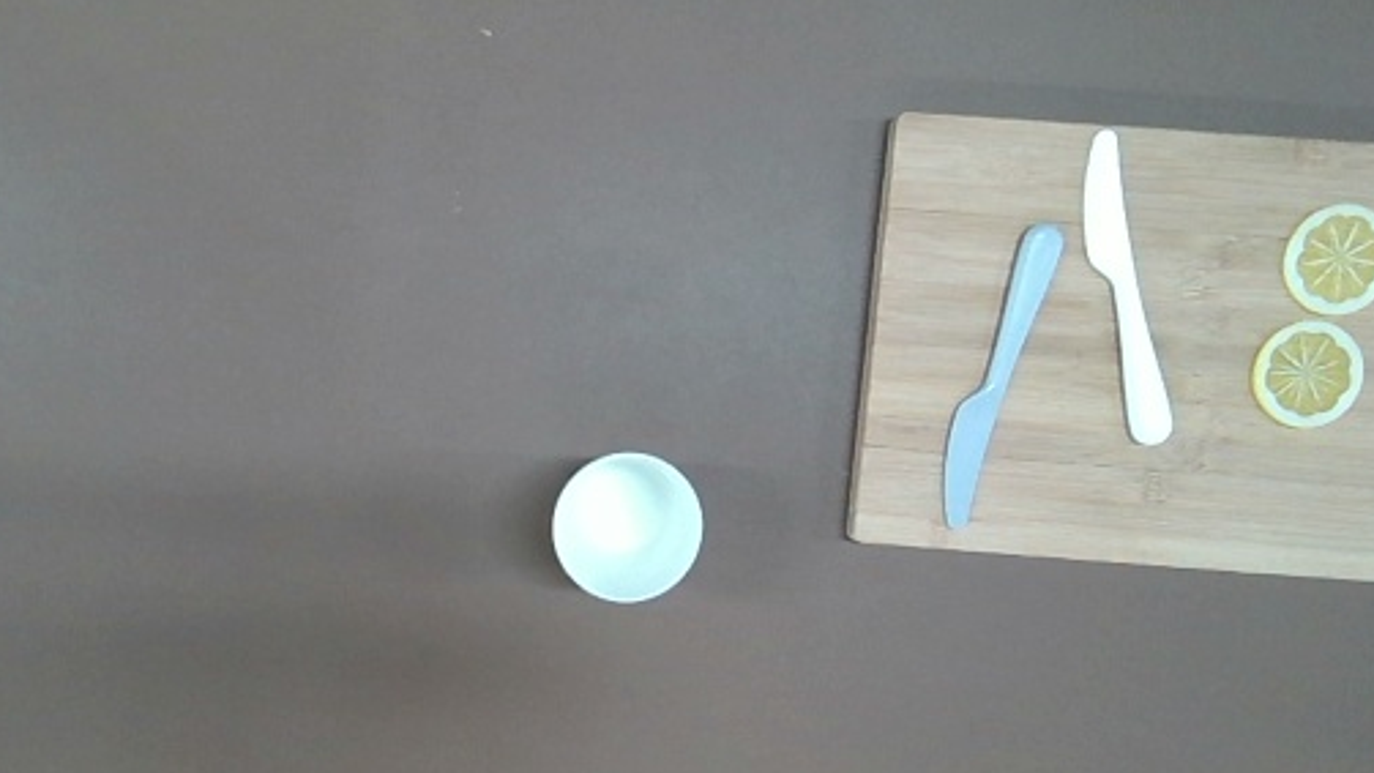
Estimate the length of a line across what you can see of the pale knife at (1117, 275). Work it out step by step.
Physical size: about 17.0 cm
Opposite edges: (1092, 145), (1151, 443)
Apparent size = sqrt((1151 - 1092)^2 + (443 - 145)^2) = 304 px
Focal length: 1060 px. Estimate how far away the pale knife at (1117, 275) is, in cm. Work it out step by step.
Distance = focal length * physical size / apparent size = 1060 * 17.0 / 304 = 59.3 cm
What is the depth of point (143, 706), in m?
0.642
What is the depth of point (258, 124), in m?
0.599
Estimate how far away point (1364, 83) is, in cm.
57.9
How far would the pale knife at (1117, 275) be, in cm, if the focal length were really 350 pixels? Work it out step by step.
Distance = focal length * physical size / apparent size = 350 * 17.0 / 304 = 19.6 cm
